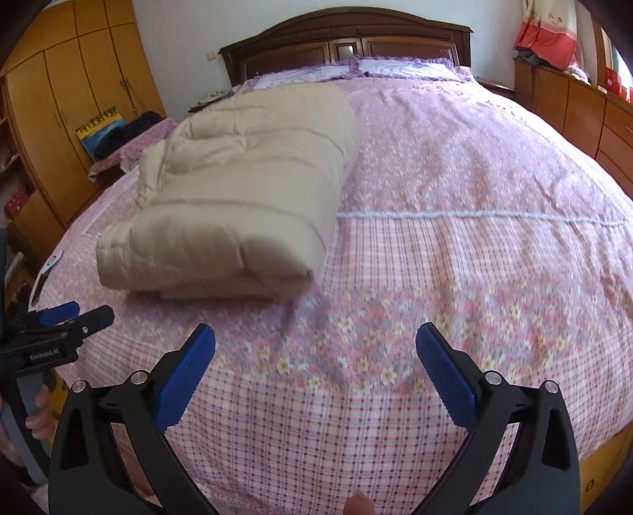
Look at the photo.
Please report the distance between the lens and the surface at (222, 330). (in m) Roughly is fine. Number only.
0.17
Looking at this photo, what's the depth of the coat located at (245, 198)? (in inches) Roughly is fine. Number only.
5
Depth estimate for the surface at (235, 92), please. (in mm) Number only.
1526
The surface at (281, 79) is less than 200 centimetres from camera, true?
yes
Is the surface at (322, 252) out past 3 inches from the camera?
yes
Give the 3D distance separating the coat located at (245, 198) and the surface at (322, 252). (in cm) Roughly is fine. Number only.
6
